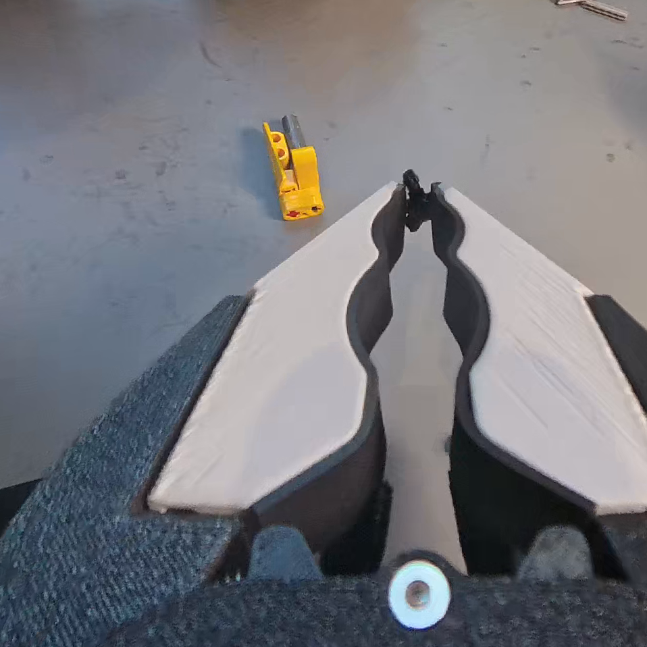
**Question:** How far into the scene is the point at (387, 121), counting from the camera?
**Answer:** Along the camera's viewing axis, the point at (387, 121) is 22.5 centimeters out.

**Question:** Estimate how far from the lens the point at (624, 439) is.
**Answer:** The z-distance from the camera to the point at (624, 439) is 6.7 centimeters.

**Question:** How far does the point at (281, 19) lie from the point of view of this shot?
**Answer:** The point at (281, 19) has a depth from the camera of 25.7 centimeters.

